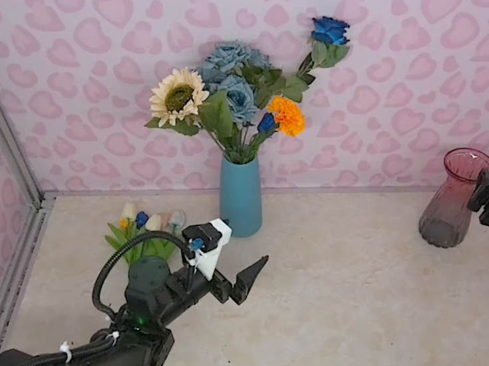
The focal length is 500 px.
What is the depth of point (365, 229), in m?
1.161
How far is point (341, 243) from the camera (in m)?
1.132
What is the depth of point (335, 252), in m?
1.116
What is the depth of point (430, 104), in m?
1.080
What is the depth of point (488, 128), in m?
1.137
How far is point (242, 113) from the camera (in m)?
0.886
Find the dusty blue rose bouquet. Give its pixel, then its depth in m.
(245, 95), 0.888 m
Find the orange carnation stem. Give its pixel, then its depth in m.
(290, 119), 0.869 m
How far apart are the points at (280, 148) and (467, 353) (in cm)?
59.5
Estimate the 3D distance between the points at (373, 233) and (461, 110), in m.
0.331
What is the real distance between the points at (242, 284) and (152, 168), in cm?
56.1
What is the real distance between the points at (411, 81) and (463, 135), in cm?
21.0
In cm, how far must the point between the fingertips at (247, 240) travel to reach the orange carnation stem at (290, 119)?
22.8
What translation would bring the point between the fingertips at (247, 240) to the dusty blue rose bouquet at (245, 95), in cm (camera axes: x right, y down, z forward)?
-0.5, -25.9, 6.5
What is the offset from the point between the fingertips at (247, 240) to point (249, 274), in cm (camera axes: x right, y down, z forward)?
0.2, 5.1, -6.5
